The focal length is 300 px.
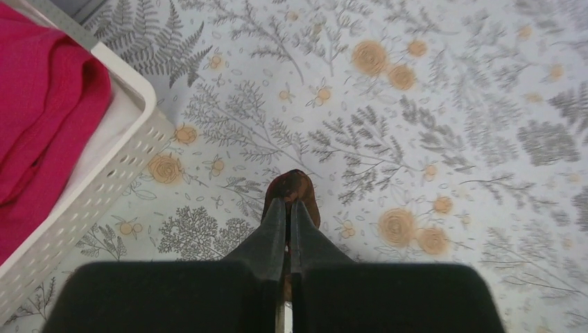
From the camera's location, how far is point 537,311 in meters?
0.308

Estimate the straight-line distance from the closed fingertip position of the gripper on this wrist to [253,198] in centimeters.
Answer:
15.1

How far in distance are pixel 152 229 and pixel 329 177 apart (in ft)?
0.589

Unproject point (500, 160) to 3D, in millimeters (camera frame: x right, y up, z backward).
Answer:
(223, 10, -321)

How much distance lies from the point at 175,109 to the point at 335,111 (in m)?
0.163

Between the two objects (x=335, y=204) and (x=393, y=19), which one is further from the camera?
(x=393, y=19)

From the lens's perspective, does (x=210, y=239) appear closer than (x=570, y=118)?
Yes

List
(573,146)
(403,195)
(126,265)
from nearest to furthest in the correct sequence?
(126,265) < (403,195) < (573,146)

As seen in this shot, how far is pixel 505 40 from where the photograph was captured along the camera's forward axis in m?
0.337

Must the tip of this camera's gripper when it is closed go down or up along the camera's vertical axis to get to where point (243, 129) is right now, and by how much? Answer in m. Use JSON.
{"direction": "up", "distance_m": 0.059}

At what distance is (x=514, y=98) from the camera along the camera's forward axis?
1.083 feet

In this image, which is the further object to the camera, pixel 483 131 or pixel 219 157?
pixel 483 131

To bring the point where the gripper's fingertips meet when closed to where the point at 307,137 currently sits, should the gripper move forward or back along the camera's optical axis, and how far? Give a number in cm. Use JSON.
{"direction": "forward", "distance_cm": 15.6}

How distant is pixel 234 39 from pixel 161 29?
0.243 ft

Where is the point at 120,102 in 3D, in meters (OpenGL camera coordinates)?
(-0.150, 0.058, -0.254)

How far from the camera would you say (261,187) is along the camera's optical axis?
0.297 meters

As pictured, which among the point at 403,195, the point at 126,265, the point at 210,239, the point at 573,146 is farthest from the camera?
the point at 573,146

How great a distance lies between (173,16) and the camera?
307 mm

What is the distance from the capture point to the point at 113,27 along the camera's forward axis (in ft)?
0.985

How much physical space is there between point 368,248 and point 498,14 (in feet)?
1.003

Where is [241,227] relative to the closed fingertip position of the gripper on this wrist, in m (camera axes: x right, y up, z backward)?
(-0.050, -0.038, -0.142)

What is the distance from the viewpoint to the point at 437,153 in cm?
31.6

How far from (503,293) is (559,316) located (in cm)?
6.5

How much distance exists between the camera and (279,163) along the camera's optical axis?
30.1 centimetres

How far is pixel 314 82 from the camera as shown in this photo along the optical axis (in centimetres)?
31.2

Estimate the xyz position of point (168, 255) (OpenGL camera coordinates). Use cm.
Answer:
(-12.1, -8.2, -28.3)

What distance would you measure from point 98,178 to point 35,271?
10.4cm
